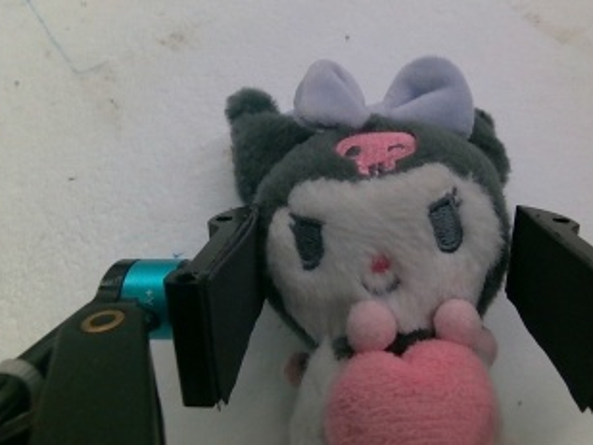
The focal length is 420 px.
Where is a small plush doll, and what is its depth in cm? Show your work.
Pixel: (371, 181)
Opposite edges: (261, 258), (506, 249)
Apparent size = √((506 − 261)² + (258 − 249)²) = 245 px
True size ≈ 5.1 cm
Distance = focal length × true size ÷ apparent size = 420 × 5.1 ÷ 245 = 8.7 cm
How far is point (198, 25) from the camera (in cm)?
18.6
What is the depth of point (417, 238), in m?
0.08
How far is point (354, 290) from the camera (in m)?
0.08
